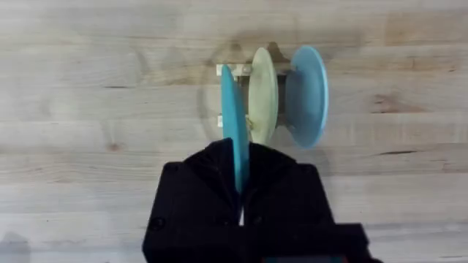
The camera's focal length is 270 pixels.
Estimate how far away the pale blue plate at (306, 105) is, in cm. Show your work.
True size ≈ 10.9 cm
Edges: (306, 46), (306, 147)
Apparent size = 147 - 46 = 101 px
Distance = focal length * true size / apparent size = 270 * 10.9 / 101 = 29.1 cm
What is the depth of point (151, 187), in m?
0.39
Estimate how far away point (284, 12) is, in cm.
35.0
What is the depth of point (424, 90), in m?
0.37
